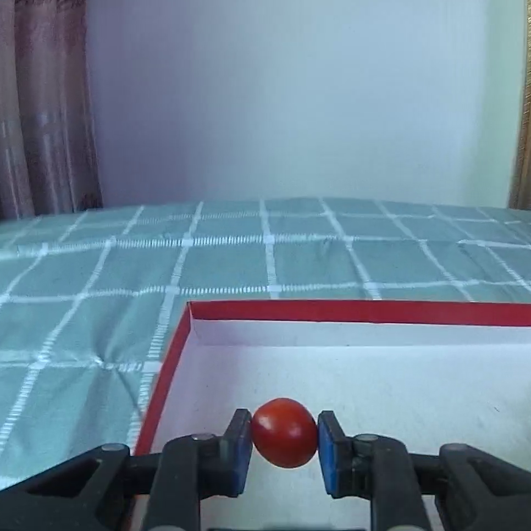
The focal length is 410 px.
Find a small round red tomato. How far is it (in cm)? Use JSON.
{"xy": [285, 433], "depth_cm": 13.3}
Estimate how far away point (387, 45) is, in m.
0.861
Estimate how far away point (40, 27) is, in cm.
74.8
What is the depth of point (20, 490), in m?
0.066
